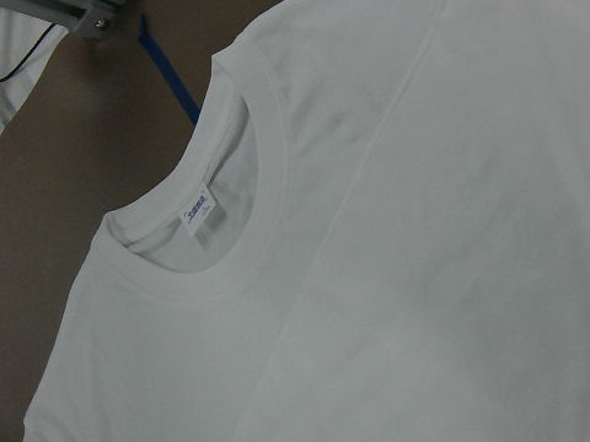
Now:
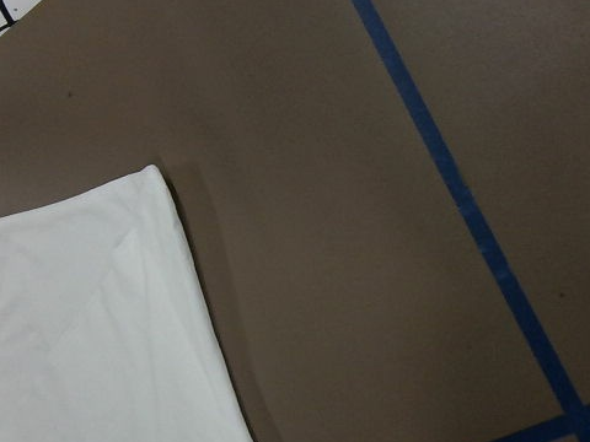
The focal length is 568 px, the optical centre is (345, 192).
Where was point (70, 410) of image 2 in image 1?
[421, 191]
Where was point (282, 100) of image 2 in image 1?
out of view
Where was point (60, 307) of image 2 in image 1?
[380, 74]
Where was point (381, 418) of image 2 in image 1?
out of view
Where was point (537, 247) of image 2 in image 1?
out of view
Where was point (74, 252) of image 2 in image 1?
[386, 2]
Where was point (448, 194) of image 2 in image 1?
out of view
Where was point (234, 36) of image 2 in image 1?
out of view
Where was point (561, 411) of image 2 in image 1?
out of view
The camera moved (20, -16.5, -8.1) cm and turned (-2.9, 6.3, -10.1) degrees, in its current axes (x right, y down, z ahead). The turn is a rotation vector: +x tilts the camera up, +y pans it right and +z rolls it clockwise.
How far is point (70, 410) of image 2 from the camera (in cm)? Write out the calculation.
Match in image 1: (421, 191)
Lens distortion: small
With the camera's turn undone = (421, 191) rotated by (2.9, -6.3, 10.1) degrees = (360, 170)
Parallax in x = 360 - 70 = 290 px
Pixels from centre = 360 - 345 = 15 px
Depth = (focal length * move right - pixels from centre * move ahead) / parallax = (568 * 20 - 15 * (-8.1)) / 290 = (11360 - (-121.5)) / 290 = 11481.5 / 290 = 39.6 cm
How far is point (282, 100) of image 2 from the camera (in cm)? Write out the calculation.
Match in image 1: out of view, so can't triangulate
Depth by eye ~ 34.8 cm
